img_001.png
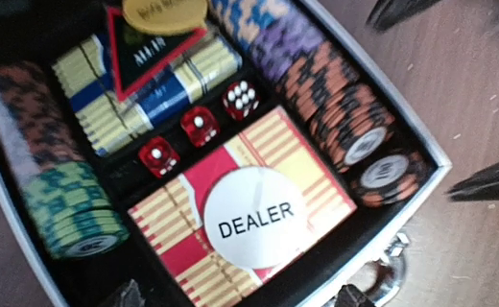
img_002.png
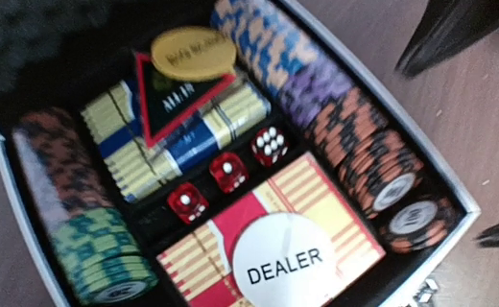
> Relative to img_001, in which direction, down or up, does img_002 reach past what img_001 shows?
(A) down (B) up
(B) up
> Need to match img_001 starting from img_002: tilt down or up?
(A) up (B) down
(B) down
